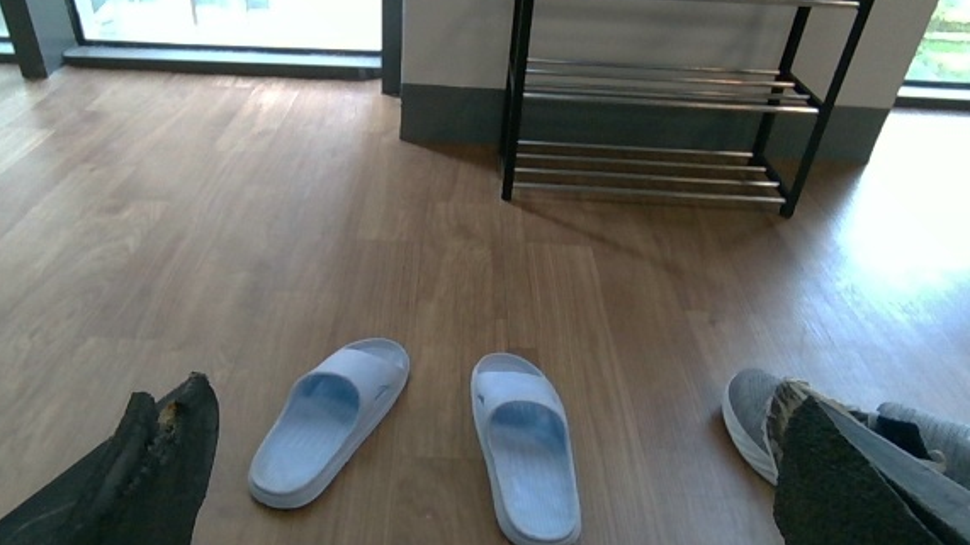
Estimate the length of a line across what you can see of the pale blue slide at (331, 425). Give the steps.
True size: about 9.5 cm
Endpoints: (290, 391), (357, 446)
Size in the image = sqrt((357 - 290)^2 + (446 - 391)^2) = 87 px
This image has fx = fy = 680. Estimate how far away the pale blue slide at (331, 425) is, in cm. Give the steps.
Depth = focal length * true size / size in the image = 680 * 9.5 / 87 = 74.3 cm
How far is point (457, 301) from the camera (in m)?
0.916
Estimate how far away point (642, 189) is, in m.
1.217
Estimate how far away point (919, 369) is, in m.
0.815
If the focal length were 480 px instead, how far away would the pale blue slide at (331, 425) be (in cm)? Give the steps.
Depth = focal length * true size / size in the image = 480 * 9.5 / 87 = 52.4 cm
